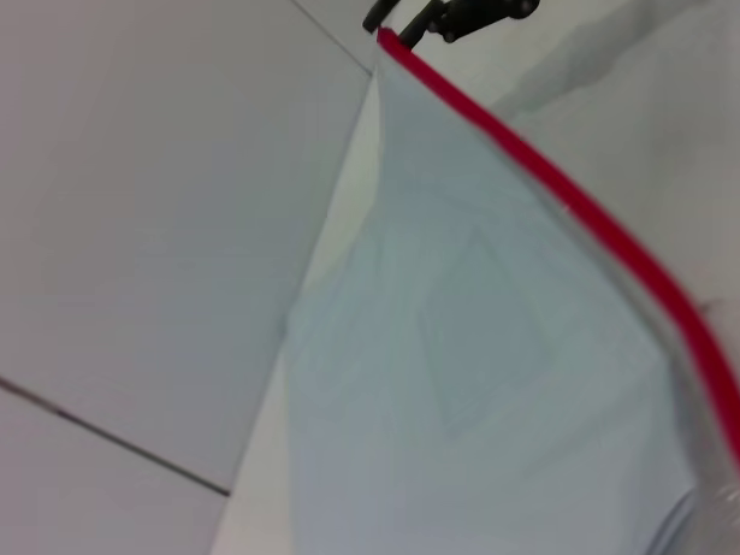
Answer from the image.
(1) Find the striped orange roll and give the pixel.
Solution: There isn't a striped orange roll in this view.
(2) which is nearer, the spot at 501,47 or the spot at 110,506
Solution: the spot at 110,506
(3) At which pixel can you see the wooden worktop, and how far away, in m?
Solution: No wooden worktop in view, so I can't say.
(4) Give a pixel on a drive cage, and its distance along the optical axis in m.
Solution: This image doesn't seem to have a drive cage in it.
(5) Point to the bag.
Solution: 462,348
